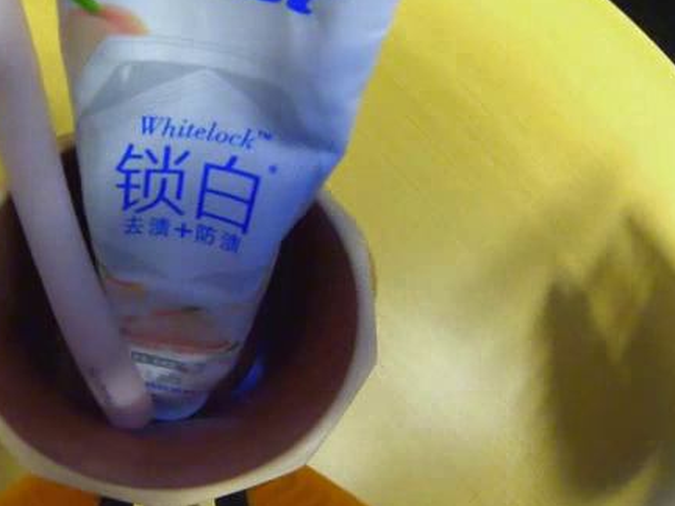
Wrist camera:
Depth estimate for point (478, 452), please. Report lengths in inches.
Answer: 9.5
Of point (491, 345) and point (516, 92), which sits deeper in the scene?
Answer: point (516, 92)
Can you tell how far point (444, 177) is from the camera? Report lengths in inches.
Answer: 11.6
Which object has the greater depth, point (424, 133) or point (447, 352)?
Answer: point (424, 133)
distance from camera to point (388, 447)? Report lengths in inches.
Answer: 8.9
